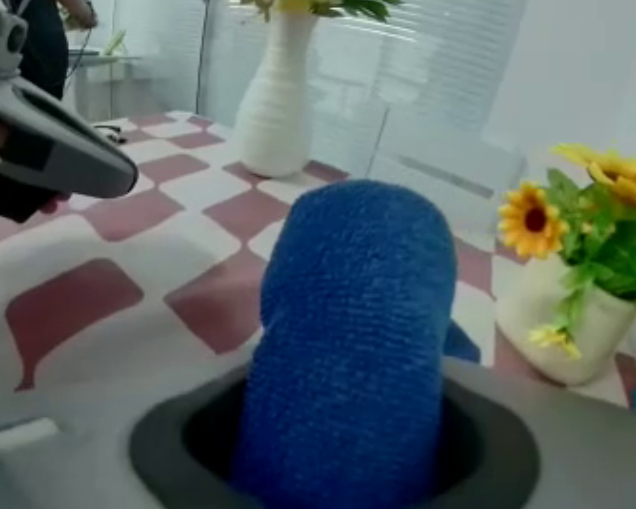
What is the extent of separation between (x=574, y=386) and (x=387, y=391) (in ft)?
0.68

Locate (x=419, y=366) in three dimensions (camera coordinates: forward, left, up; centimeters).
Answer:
(6.9, -2.5, -2.9)

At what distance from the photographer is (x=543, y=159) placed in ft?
1.64

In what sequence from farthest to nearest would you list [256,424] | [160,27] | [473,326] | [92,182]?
1. [160,27]
2. [473,326]
3. [92,182]
4. [256,424]

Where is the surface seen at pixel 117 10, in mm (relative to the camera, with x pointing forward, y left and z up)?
(1110, 1211, 1336)

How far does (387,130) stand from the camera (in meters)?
0.69

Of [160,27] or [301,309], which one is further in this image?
[160,27]

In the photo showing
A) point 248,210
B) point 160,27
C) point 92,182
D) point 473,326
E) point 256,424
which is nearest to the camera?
point 256,424

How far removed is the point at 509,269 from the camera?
284 mm

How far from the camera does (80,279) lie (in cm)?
17.0

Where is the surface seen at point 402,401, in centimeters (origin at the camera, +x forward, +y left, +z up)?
(6.6, -2.0, -3.6)

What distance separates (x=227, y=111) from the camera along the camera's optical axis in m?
0.99

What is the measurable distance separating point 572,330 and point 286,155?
311 millimetres

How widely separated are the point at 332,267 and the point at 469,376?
5.2 cm

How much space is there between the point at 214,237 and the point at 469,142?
61.6 centimetres

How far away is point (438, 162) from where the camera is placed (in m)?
0.65

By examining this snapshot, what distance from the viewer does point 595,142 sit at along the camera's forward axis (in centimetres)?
41.7

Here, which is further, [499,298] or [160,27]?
[160,27]

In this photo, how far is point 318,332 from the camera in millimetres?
71

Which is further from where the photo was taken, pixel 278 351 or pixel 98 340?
pixel 98 340

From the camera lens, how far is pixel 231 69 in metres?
0.90

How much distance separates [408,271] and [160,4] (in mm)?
1593

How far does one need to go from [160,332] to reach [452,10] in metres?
0.77
